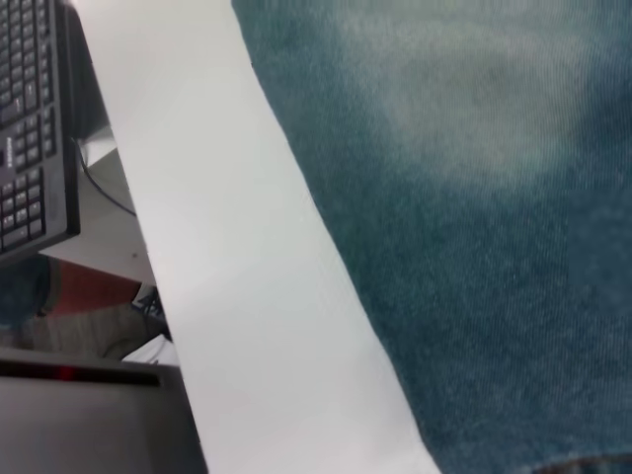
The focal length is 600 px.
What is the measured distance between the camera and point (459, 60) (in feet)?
0.792

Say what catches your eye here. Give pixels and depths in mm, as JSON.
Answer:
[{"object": "black keyboard", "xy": [36, 118], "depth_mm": 639}]

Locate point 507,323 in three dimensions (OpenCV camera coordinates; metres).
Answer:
(0.064, 0.029, 0.208)

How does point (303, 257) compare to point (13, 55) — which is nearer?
point (303, 257)

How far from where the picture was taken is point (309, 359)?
23.8 centimetres

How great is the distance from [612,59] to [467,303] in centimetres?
10.0

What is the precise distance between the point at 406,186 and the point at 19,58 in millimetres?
621

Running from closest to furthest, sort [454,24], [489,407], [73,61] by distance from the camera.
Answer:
[489,407] → [454,24] → [73,61]

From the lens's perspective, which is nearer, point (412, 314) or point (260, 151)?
point (412, 314)

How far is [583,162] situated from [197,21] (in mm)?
204

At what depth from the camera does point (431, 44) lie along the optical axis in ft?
0.815

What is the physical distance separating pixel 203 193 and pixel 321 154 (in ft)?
0.204

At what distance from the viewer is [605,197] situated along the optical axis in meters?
0.204

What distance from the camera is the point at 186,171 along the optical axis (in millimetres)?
290

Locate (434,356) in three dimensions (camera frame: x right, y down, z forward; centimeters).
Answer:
(4.1, 4.3, 21.6)

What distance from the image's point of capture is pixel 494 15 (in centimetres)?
23.9

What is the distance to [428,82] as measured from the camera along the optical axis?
9.64 inches

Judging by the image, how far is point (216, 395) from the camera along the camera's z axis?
0.252m
